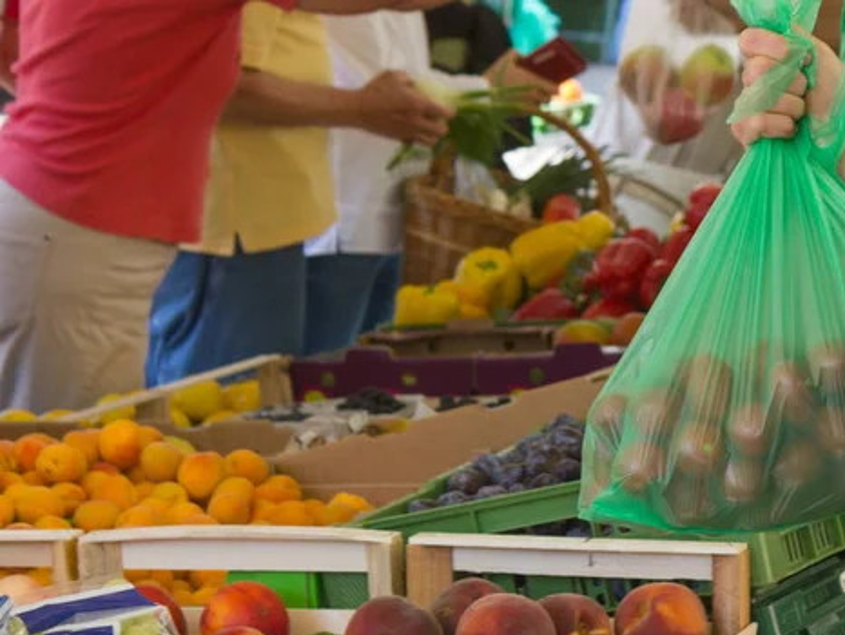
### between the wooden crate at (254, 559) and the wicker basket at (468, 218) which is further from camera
The wicker basket

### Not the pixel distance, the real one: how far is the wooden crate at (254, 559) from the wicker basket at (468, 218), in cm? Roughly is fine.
196 centimetres

